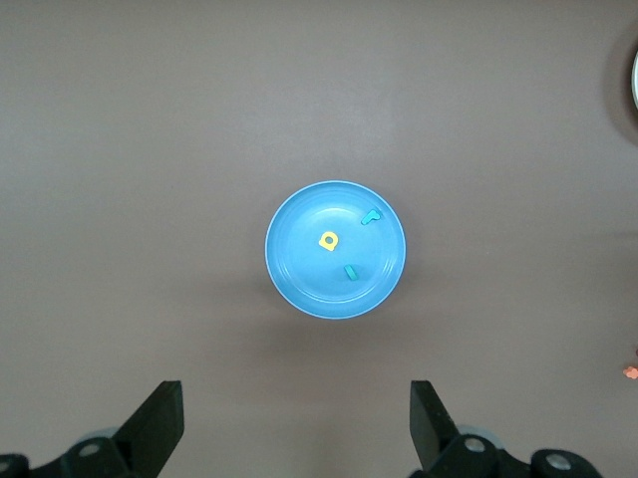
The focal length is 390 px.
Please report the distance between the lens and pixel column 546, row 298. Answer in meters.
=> 0.570 m
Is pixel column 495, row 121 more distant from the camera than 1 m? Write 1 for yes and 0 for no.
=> 0
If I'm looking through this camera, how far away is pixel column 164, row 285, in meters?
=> 0.579 m
